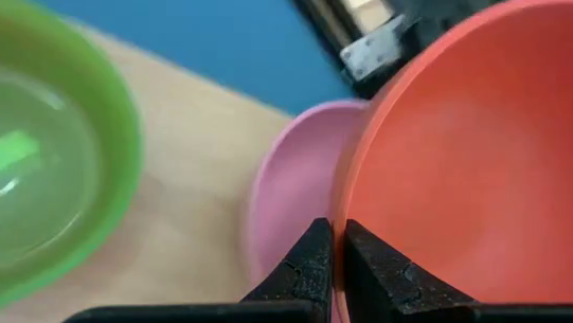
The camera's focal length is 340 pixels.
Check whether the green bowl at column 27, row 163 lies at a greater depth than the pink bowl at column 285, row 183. nope
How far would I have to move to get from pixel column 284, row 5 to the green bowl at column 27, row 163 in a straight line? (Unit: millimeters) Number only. 423
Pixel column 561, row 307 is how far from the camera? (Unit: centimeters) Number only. 3.4
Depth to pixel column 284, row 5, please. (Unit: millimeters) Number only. 499
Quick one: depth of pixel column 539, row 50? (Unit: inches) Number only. 4.5
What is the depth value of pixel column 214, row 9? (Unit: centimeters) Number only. 43.5
